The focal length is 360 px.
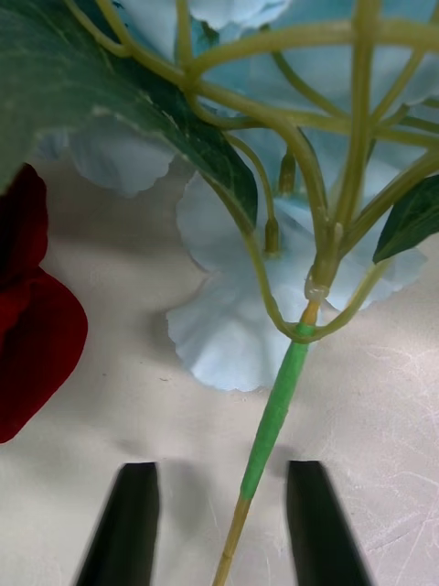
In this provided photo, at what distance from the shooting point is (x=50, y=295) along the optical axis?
101 mm

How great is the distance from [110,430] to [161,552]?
4.6 centimetres

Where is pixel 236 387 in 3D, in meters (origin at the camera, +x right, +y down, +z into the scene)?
(0.006, 0.027, 0.105)

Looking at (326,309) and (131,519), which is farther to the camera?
(326,309)

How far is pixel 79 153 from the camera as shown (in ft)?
0.320

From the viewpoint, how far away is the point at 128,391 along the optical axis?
0.111 meters

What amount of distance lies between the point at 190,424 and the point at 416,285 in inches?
2.98

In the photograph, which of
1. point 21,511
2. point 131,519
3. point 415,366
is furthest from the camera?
point 21,511

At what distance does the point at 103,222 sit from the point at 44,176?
0.073ft

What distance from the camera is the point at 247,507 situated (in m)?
0.110

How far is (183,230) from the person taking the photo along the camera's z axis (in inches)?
3.97

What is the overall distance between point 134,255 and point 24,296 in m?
0.032

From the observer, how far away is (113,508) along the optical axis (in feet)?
0.264

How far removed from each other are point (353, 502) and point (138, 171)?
0.114 metres

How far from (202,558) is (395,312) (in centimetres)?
10.0

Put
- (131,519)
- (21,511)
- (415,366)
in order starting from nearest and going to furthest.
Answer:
(131,519) → (415,366) → (21,511)

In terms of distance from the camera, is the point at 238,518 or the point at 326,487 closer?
the point at 326,487

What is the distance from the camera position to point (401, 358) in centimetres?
9.8

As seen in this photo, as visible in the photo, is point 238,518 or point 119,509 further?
point 238,518

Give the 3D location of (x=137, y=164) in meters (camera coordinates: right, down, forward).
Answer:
(-0.021, -0.035, 0.097)

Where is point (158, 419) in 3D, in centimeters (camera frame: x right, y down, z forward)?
(-1.7, 3.9, 11.1)

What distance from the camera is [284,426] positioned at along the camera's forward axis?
10.6 centimetres

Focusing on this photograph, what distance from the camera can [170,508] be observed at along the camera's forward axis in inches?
4.57
